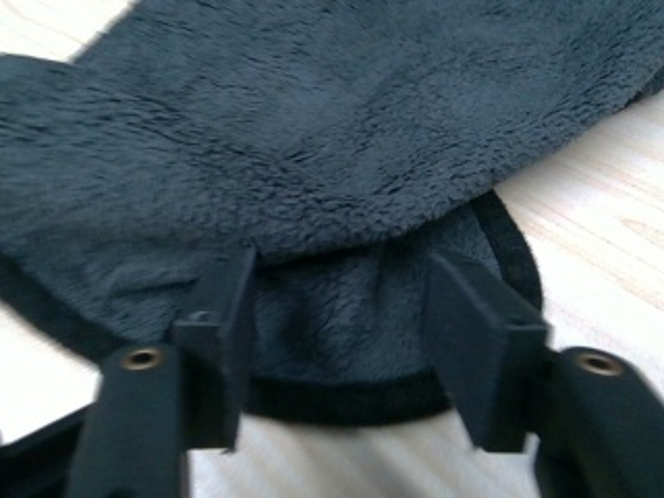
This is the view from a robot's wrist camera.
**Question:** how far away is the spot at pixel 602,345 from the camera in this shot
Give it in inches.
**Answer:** 4.7 in

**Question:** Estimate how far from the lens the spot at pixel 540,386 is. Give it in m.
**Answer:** 0.069 m

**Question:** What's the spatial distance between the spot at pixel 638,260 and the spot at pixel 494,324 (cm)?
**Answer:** 8.7 cm

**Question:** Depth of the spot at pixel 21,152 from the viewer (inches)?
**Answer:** 4.4 in

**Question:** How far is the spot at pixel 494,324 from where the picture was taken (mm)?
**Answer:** 69 mm

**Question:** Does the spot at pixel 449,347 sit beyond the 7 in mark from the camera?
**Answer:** no

